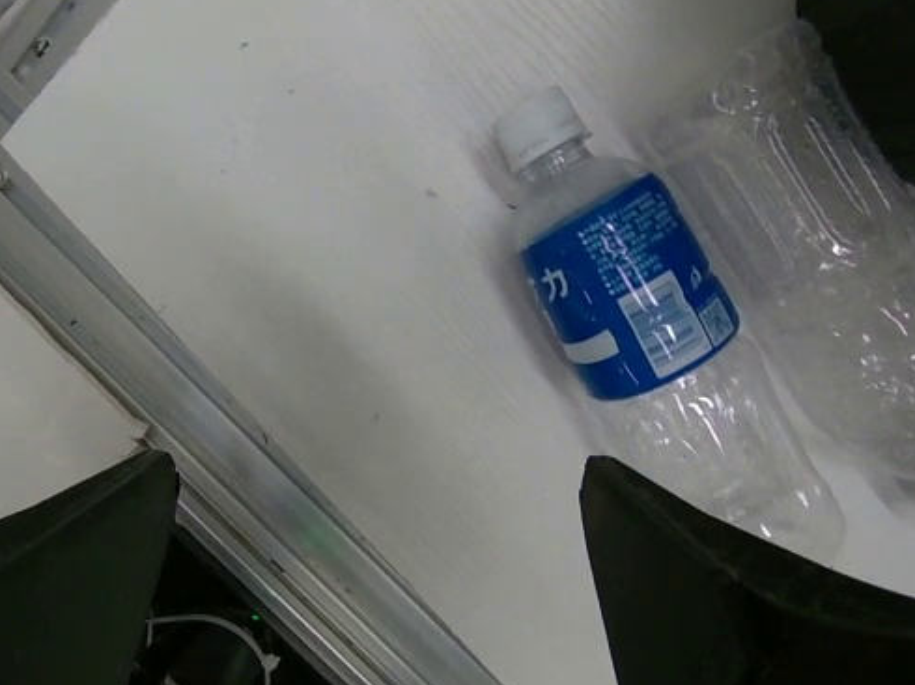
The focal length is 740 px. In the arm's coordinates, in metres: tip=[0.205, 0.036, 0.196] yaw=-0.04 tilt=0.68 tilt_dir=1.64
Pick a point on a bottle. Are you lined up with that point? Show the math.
Bottle: at (641, 314)
Where the gripper would land if lowered vertically: (428, 337)
Gap right in the picture ≈ 0.080 m
Gap up in the picture ≈ 0.018 m
Picture right, in the arm's axes = (cos(yaw), sin(yaw)) = (cos(-0.04), sin(-0.04)) = (0.999, -0.040)
Picture up, in the arm's axes = (-sin(yaw), cos(yaw)) = (0.040, 0.999)
Move = gap right × picture right + gap up × picture up = 0.080 × (0.999, -0.040) + 0.018 × (0.040, 0.999) = (0.081, 0.015) m
Target = tip + move = (0.205, 0.036) + (0.081, 0.015) = (0.286, 0.051) m
Distance to move = √(0.081² + 0.015²) = 0.082 m
Lined up (within 0.02 m)? 0.082 ≥ 0.02, so no
